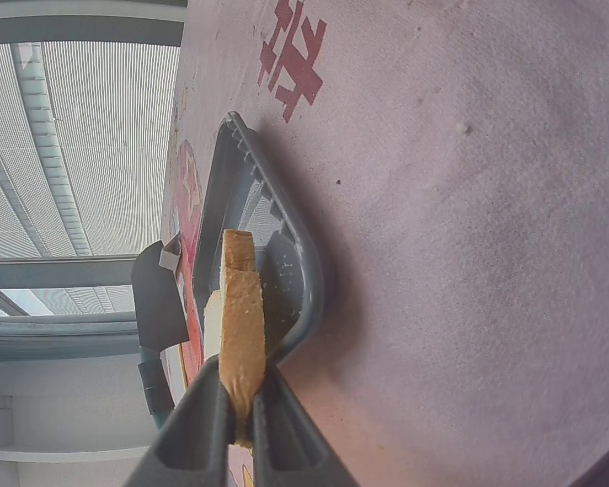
**Question:** For my depth test, please say which of point <12, 401> and point <315, 103> is the farther object. Reply in plain English.
**Answer:** Point <12, 401>.

**Question:** For my depth test, please say which of point <203, 38> and point <37, 192> is the farther object. Reply in plain English.
**Answer:** Point <37, 192>.

**Question:** For my depth test, please say which of point <242, 111> and point <58, 139> is the farther object. Reply in plain English.
**Answer:** Point <58, 139>.

